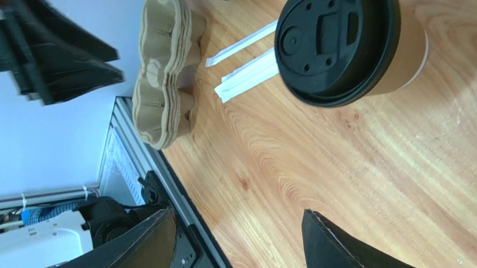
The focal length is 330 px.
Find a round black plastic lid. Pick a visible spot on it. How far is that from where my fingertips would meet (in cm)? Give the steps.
Where the fingertips would meet: at (237, 216), depth: about 14.9 cm
Round black plastic lid: at (336, 38), depth: about 20.1 cm
Ahead = object depth - fingertip depth = 20.1 - 14.9 = 5.2 cm
Right of the fingertips: about 6.1 cm
Down from the fingertips: about -10.3 cm
Distance = sqrt(ahead^2 + right^2 + down^2) = sqrt(5.2^2 + 6.1^2 + (-10.3)^2) = 13.1 cm
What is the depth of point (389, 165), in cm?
28.7
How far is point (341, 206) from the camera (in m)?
0.328
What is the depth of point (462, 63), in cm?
23.7
